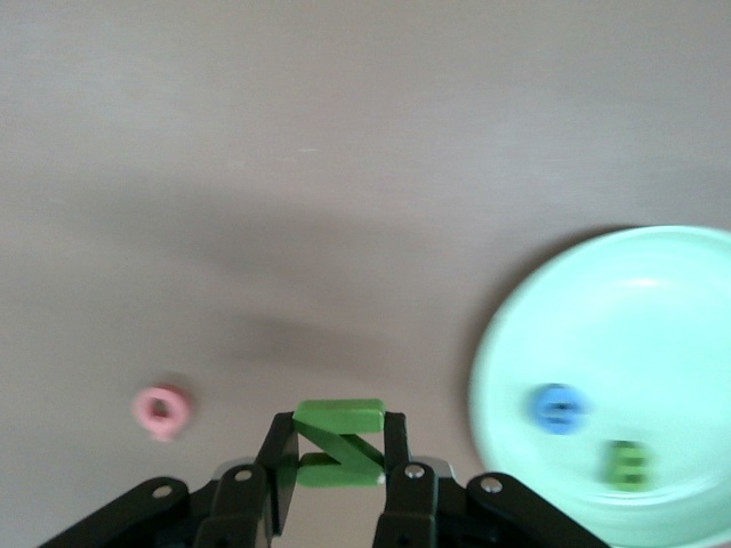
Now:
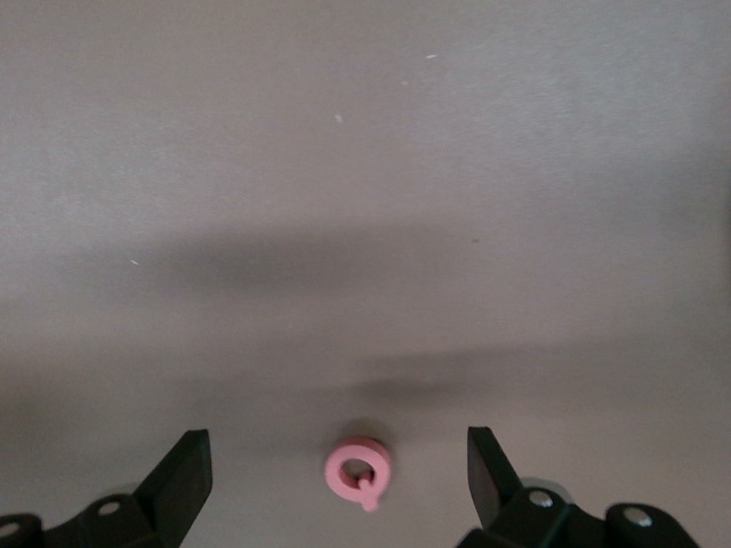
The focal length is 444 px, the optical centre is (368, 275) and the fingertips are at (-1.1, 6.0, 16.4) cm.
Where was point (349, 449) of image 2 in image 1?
[160, 392]
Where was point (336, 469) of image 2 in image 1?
[144, 402]
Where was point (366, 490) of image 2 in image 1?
[160, 424]
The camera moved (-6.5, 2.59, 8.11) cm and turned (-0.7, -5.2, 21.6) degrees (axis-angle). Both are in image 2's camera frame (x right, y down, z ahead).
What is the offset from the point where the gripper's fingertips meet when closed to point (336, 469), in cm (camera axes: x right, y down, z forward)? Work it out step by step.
Same point in image 1: (144, 402)
Lens distortion: small
With the camera's turn undone = (144, 402) rotated by (0.7, 5.2, -21.6) degrees = (250, 455)
Disparity in x = 250 − 336 = -86 px
Pixels from centre = 250 − 368 = -118 px
Depth = (focal length × move right − pixels from centre × move ahead) ÷ disparity = (444 × (-6.5) − (-118) × 8.11) ÷ (-86) = (-2886 − (-956.98)) ÷ (-86) = -1929.02 ÷ (-86) = 22.4 cm
Right of the camera = (x − centre x) × depth ÷ focal length = (336 − 368) × 22.4 ÷ 444 = -1.6 cm
Down from the camera = (y − centre y) × depth ÷ focal length = (469 − 275) × 22.4 ÷ 444 = 9.8 cm
Offset = (right, down, depth) − fingertips = (-1.6, 9.8, 22.4) − (-1.1, 6.0, 16.4) = (-0.5, 3.8, 6.0) cm
Would closing now pinch that exact spot? no
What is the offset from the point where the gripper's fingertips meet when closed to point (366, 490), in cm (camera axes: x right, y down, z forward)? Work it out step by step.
Same point in image 1: (160, 424)
Lens distortion: small
With the camera's turn undone = (160, 424) rotated by (0.7, 5.2, -21.6) degrees = (272, 470)
Disparity in x = 272 − 366 = -94 px
Pixels from centre = 272 − 368 = -96 px
Depth = (focal length × move right − pixels from centre × move ahead) ÷ disparity = (444 × (-6.5) − (-96) × 8.11) ÷ (-94) = (-2886 − (-778.56)) ÷ (-94) = -2107.44 ÷ (-94) = 22.4 cm
Right of the camera = (x − centre x) × depth ÷ focal length = (366 − 368) × 22.4 ÷ 444 = -0.1 cm
Down from the camera = (y − centre y) × depth ÷ focal length = (490 − 275) × 22.4 ÷ 444 = 10.8 cm
Offset = (right, down, depth) − fingertips = (-0.1, 10.8, 22.4) − (-1.1, 6.0, 16.4) = (1.0, 4.8, 6.0) cm
Would closing now pinch that exact spot? no
